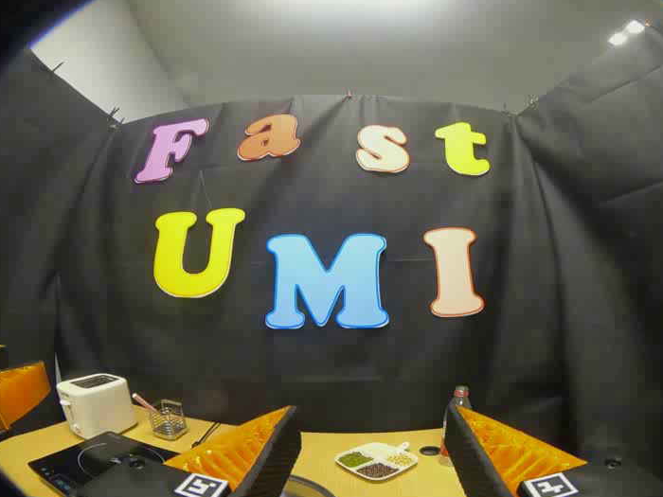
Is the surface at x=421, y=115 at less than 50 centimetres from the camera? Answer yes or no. No
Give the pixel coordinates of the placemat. I can't find the placemat in this picture.
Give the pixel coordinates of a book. There isn't a book in this view.
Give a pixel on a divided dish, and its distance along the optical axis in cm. x=376, y=461, 51 centimetres
